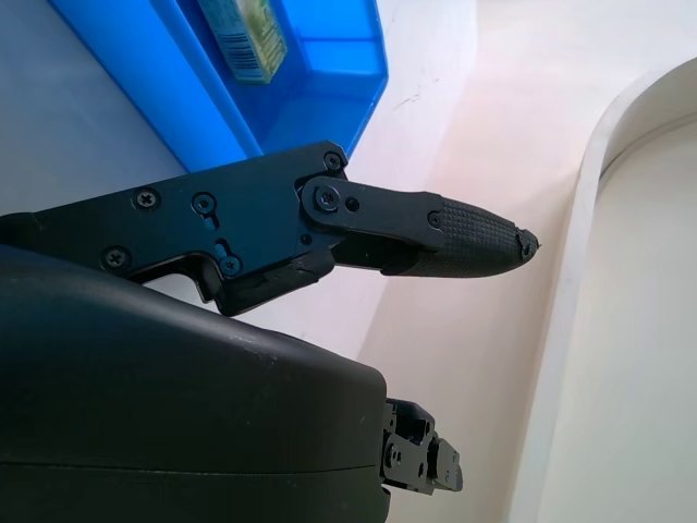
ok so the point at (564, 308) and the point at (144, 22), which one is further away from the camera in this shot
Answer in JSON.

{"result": "point at (564, 308)"}

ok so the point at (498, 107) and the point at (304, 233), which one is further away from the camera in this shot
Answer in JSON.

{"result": "point at (498, 107)"}

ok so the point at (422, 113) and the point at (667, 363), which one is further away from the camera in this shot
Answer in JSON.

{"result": "point at (422, 113)"}

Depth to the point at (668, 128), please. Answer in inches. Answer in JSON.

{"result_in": 18.0}

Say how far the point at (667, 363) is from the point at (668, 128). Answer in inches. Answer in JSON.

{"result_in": 10.0}

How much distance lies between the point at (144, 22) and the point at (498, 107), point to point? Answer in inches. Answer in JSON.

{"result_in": 19.4}

